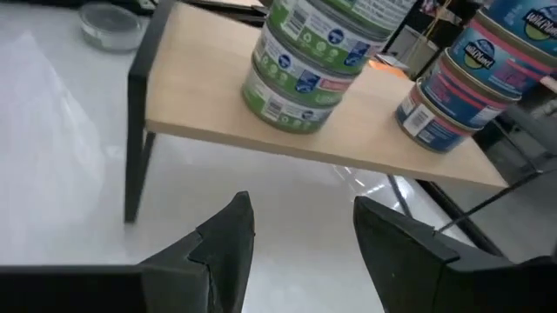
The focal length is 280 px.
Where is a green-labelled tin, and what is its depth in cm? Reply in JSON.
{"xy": [316, 86], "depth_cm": 20.5}
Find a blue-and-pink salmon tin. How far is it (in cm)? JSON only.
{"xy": [503, 62], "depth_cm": 23.7}
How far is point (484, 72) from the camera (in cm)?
24.8
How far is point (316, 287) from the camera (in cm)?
31.8
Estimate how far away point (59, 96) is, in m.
0.356
